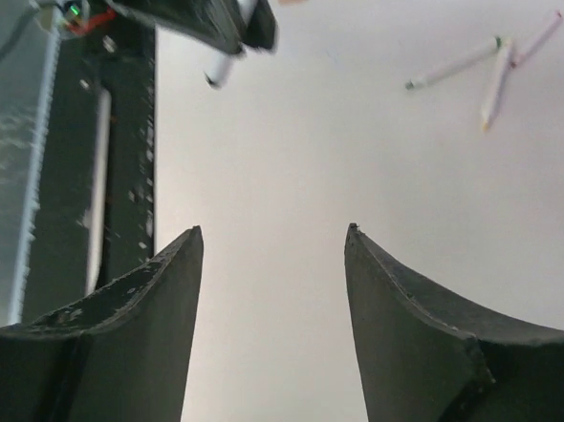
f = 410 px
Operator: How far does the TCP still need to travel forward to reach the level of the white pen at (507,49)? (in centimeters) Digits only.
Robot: 29.0
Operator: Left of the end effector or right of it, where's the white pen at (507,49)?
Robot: right
